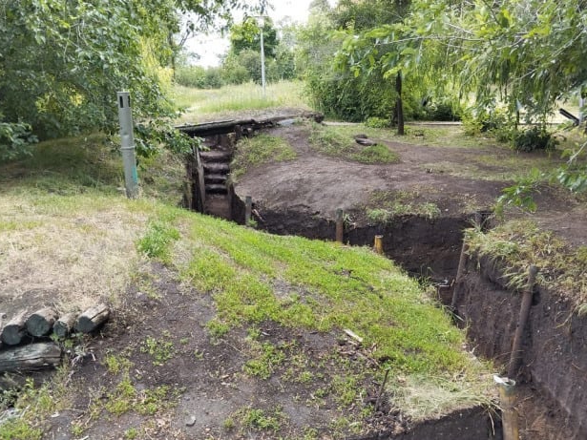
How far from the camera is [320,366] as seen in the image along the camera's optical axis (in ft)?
15.2

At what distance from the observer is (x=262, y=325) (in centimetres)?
499

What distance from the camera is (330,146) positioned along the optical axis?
41.4ft

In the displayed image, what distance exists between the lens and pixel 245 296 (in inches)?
210

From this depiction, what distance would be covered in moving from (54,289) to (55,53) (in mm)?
4308

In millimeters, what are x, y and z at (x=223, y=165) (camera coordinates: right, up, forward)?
(-1782, 1392, 13727)

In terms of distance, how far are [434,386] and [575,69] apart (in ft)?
11.7

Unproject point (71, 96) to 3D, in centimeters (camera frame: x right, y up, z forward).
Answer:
(-359, 199, 866)

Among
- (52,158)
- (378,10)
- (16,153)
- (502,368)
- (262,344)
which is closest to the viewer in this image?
(262,344)

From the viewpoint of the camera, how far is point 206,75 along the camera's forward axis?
1388 inches

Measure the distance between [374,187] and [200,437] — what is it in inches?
246

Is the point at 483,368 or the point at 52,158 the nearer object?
the point at 483,368

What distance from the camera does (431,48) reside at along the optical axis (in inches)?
212

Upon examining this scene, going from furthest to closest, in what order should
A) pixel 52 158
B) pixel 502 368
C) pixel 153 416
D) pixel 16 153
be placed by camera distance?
pixel 52 158
pixel 16 153
pixel 502 368
pixel 153 416

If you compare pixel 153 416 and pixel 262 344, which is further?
pixel 262 344

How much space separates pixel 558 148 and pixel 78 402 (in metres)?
12.0

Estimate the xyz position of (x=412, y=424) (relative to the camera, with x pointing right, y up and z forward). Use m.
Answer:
(0.92, -1.57, 4.14)

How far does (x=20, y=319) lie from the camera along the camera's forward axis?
14.2 feet

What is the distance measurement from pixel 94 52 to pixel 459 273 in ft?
19.0

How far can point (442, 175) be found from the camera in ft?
33.0

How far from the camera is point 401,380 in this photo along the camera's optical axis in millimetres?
4575

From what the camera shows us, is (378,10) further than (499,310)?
Yes

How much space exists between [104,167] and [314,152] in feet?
16.0
